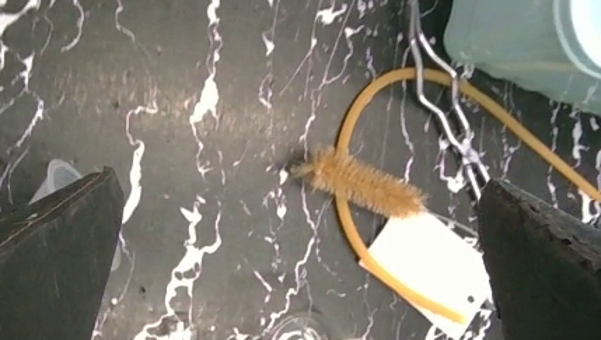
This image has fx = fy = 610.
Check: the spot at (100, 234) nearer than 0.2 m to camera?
yes
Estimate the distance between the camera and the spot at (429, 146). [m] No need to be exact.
0.43 m
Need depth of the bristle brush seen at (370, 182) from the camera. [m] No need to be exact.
0.39 m
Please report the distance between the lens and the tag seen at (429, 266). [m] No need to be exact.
0.43 m
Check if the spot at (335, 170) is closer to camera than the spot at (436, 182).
yes
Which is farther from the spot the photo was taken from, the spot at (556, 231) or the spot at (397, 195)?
the spot at (397, 195)
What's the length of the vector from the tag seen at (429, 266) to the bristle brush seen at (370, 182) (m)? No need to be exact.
0.08 m
